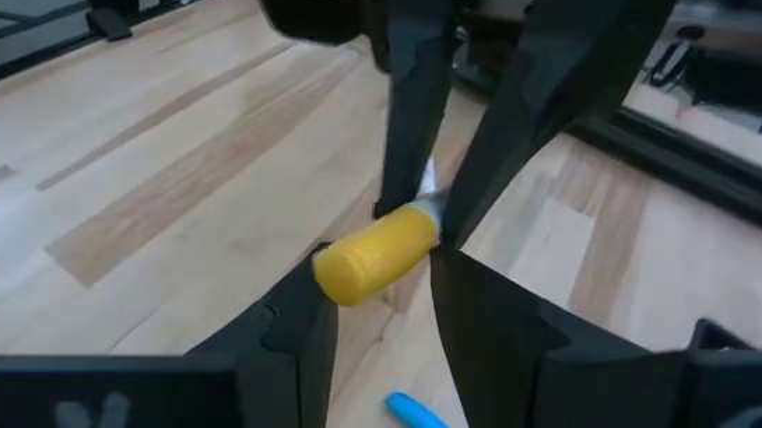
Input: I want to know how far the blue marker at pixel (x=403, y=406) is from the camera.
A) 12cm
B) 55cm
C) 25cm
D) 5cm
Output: C
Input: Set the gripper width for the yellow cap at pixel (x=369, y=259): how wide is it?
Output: 1cm.
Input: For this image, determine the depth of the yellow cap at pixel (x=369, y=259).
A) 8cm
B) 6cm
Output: A
